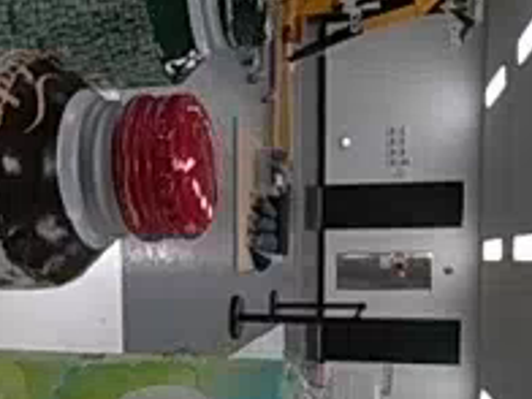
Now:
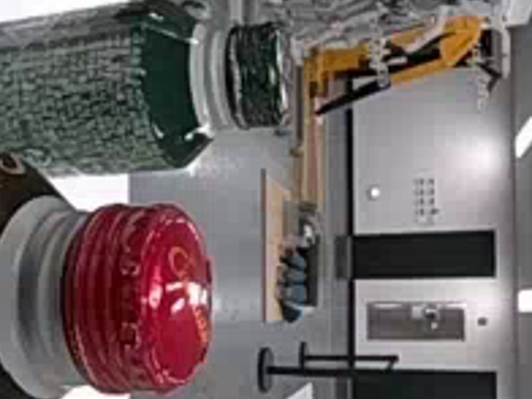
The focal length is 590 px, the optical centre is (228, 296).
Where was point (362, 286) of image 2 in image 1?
[331, 236]
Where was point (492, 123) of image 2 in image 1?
[464, 71]
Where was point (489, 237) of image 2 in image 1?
[458, 187]
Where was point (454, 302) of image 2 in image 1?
[421, 252]
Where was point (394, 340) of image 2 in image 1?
[362, 290]
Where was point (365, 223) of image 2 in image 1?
[335, 174]
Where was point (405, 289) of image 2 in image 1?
[374, 239]
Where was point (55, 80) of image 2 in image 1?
out of view
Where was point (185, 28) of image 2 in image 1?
out of view
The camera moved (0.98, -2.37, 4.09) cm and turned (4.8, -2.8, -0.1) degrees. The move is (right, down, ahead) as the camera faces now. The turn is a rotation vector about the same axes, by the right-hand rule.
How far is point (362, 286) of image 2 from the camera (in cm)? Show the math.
Match in image 1: (331, 236)
Lens distortion: small
With the camera's turn undone = (331, 236) rotated by (-4.8, 2.8, 0.1) degrees = (360, 286)
Disparity in x = 360 - 362 = -2 px, too small to triangulate
Depth by eye ~ 933.1 cm
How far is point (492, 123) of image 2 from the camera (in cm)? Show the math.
Match in image 1: (464, 71)
Lens distortion: small
With the camera's turn undone = (464, 71) rotated by (-4.8, 2.8, 0.1) degrees = (491, 122)
Disparity in x = 491 - 492 = -1 px, too small to triangulate
Depth by eye ~ 869.8 cm
